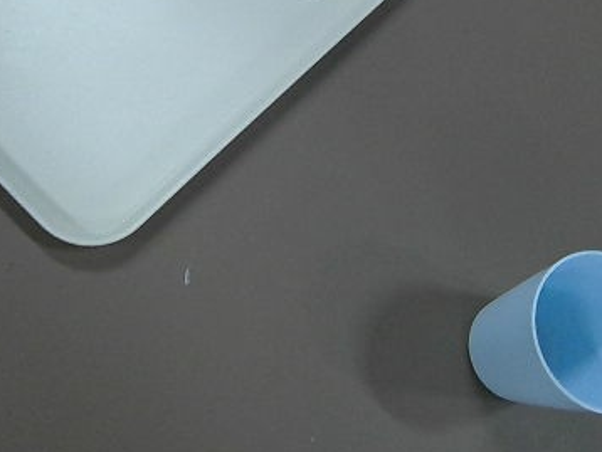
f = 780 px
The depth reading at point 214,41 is 455mm.
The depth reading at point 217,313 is 414mm.
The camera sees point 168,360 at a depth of 400mm.
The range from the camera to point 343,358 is 427mm.
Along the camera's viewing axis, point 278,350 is 418mm out.
